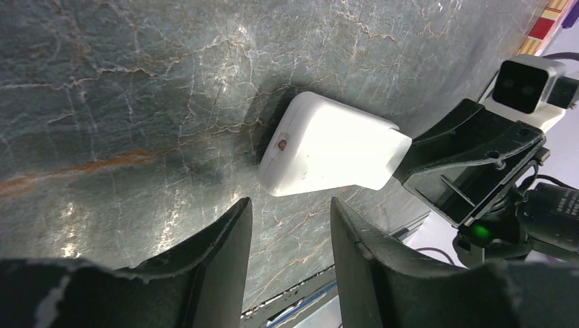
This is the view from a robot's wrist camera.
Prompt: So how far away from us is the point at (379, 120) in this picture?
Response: 189 millimetres

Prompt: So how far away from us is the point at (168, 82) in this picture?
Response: 98 millimetres

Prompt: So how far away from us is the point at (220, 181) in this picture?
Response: 144 millimetres

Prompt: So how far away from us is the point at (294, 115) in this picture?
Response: 138 millimetres

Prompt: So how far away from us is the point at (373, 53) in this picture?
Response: 172 millimetres

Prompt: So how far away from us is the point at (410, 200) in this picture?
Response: 511 millimetres

